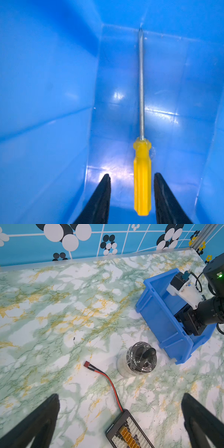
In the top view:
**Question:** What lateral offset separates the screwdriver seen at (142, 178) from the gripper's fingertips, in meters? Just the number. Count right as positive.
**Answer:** +0.015

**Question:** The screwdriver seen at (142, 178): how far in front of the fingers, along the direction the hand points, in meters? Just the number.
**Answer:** 0.011

